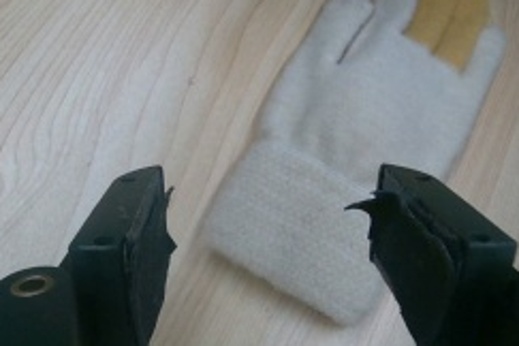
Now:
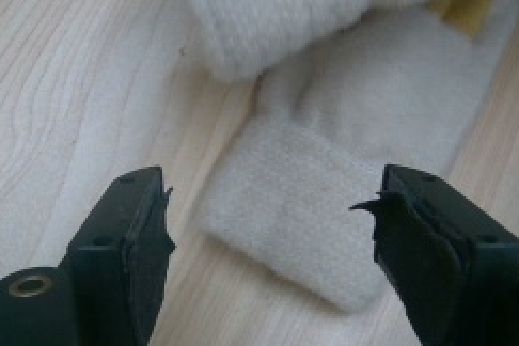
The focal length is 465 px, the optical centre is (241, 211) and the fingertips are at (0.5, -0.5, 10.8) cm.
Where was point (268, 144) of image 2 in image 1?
[268, 167]
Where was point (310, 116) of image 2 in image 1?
[308, 142]
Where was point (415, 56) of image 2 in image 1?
[407, 87]
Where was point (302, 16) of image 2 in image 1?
[300, 49]
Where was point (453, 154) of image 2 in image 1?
[443, 178]
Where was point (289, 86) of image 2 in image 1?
[288, 114]
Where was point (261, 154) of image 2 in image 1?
[262, 177]
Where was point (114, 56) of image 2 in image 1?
[127, 85]
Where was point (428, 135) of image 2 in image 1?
[419, 159]
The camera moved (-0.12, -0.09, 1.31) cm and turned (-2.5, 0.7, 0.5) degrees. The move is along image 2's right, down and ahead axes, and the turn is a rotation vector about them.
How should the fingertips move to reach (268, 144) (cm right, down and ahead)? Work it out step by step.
Match in image 1: (268, 167)
Lens distortion: small
Corrected for the turn = (268, 167) rotated by (2.5, -0.7, -0.5) degrees = (262, 146)
Disparity in x = 262 − 268 = -6 px, too small to triangulate
Estimated depth ≈ 17.8 cm
Right of the camera = (x − centre x) × depth / focal length = (268 − 241) × 17.8 / 465 = 1.0 cm
Down from the camera = (y − centre y) × depth / focal length = (144 − 211) × 17.8 / 465 = -2.6 cm
From the fingertips = (right, down, depth) − fingertips = (1.0, -2.6, 17.8) − (0.5, -0.5, 10.8) = (0.5, -2.1, 7.0) cm
Between the fingers? no
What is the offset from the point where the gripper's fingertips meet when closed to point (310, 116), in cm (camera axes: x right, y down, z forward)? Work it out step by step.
Match in image 1: (308, 142)
Lens distortion: small
Corrected for the turn = (308, 142) rotated by (2.5, -0.7, -0.5) degrees = (302, 121)
Disparity in x = 302 − 310 = -8 px, too small to triangulate
Estimated depth ≈ 18.0 cm
Right of the camera = (x − centre x) × depth / focal length = (310 − 241) × 18.0 / 465 = 2.7 cm
Down from the camera = (y − centre y) × depth / focal length = (116 − 211) × 18.0 / 465 = -3.7 cm
From the fingertips = (right, down, depth) − fingertips = (2.7, -3.7, 18.0) − (0.5, -0.5, 10.8) = (2.2, -3.2, 7.2) cm
Between the fingers? no
